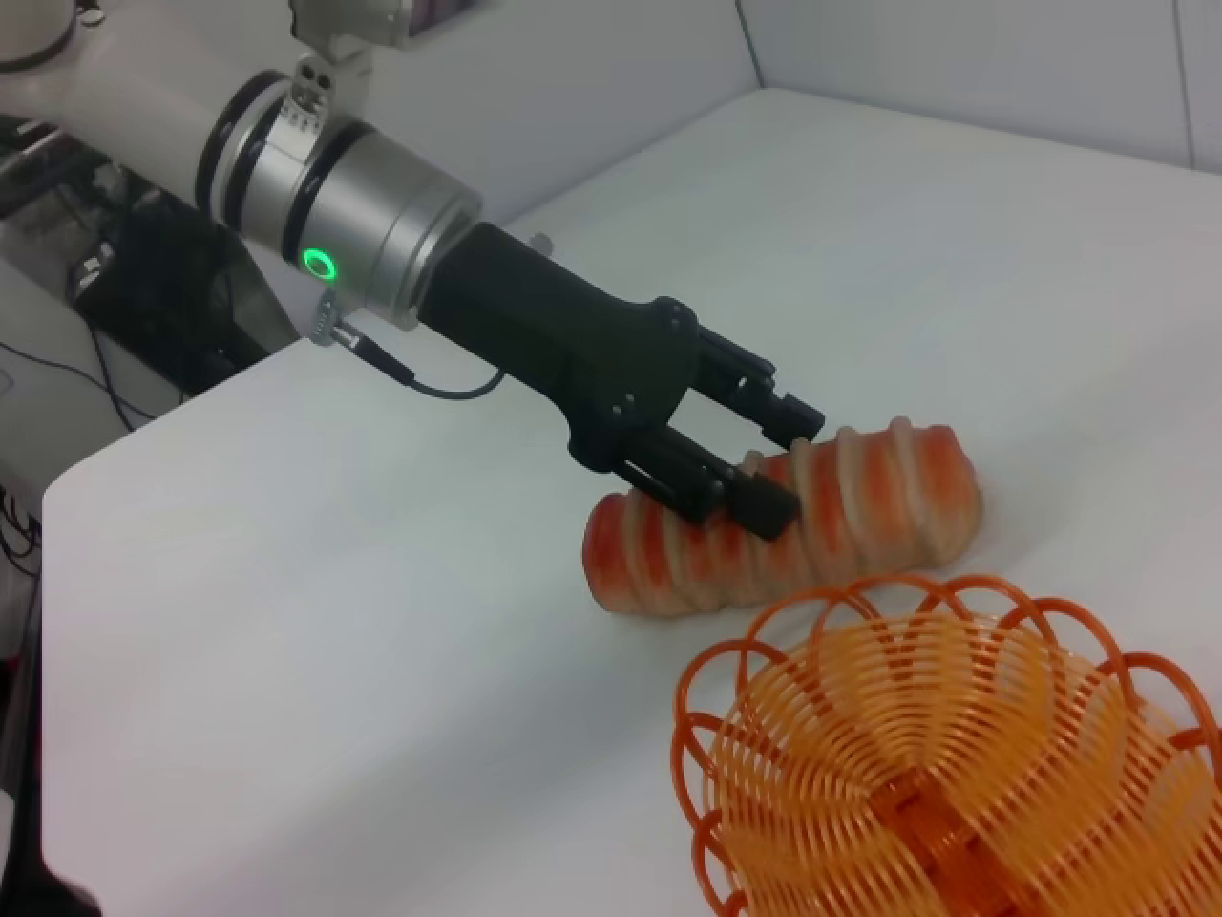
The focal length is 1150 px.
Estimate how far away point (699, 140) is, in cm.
86.0
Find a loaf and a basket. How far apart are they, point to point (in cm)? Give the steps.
Loaf: pixel (879, 488), depth ≈ 40.3 cm
Basket: pixel (955, 767), depth ≈ 32.5 cm
Offset across the image ≈ 7.6 cm
Depth offset = 40.3 - 32.5 = 7.8 cm
Straight-line distance = √(offset across the image² + depth offset²) = √(7.6² + 7.8²) = 10.9 cm
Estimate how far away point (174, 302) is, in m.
1.780
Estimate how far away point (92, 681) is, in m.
0.569
